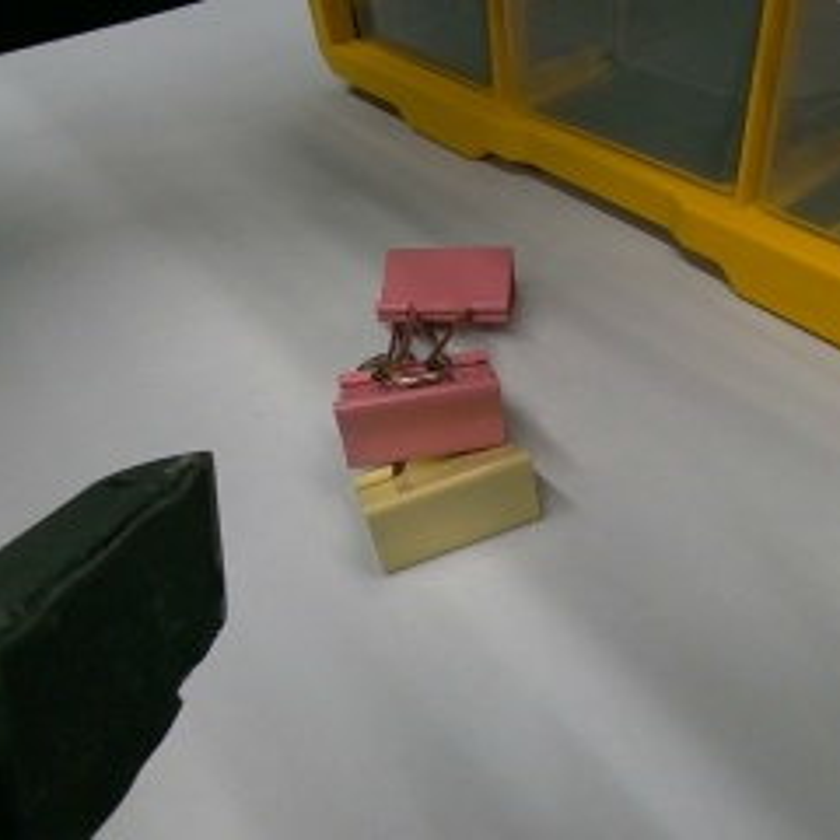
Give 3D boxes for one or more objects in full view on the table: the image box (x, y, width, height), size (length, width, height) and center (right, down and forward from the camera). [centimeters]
yellow binder clip: [357, 444, 185, 130]; [4.1, 2.2, 2.0]; [0.7, 1.9, 18.9] cm
pink binder clip: [332, 350, 176, 116]; [4.1, 2.4, 2.9]; [0.2, 0.0, 20.3] cm

